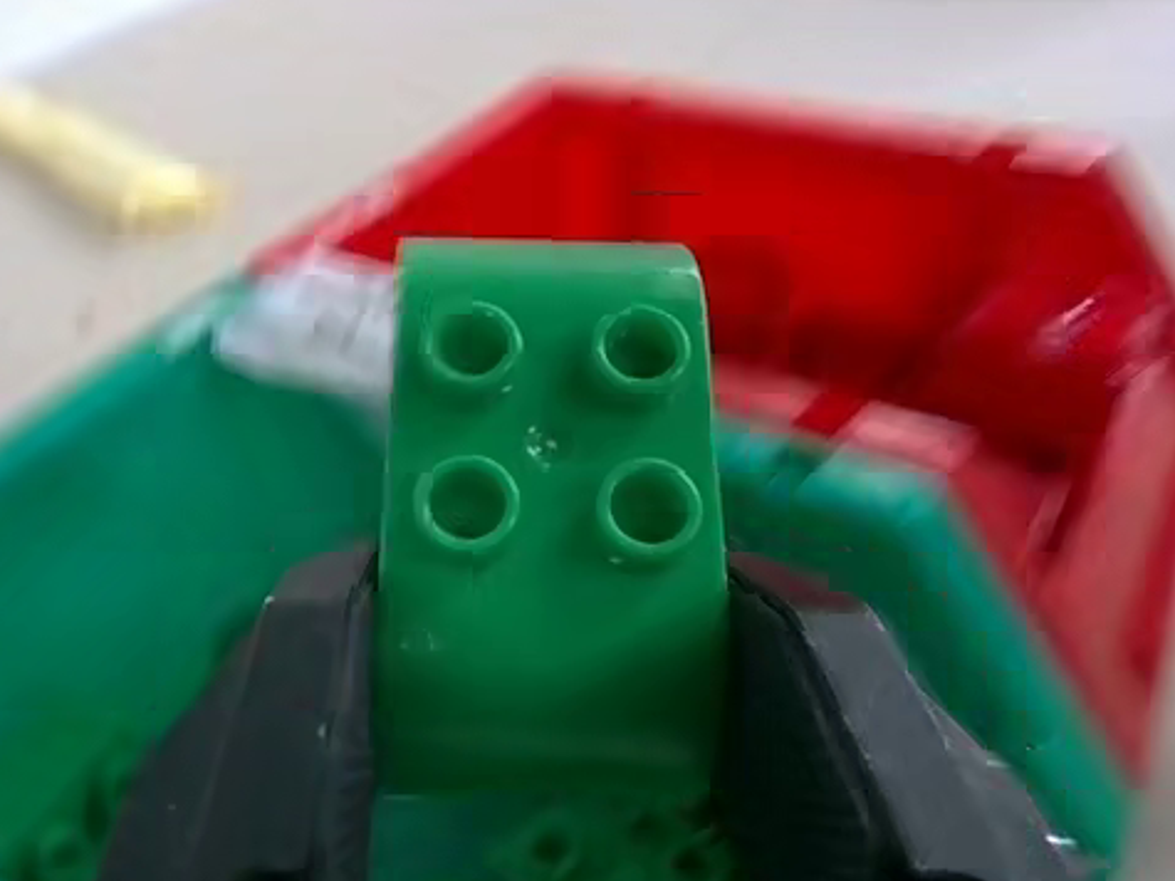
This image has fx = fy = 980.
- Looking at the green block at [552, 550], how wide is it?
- 3.0 cm.
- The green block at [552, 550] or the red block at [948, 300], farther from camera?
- The red block.
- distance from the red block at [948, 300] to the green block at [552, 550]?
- 18.3 cm.
